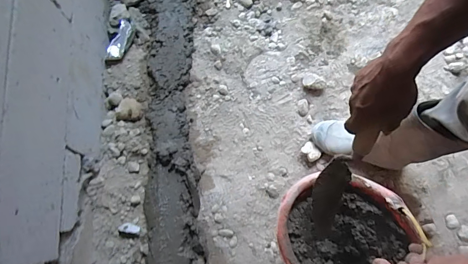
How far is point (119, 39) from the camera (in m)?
0.999
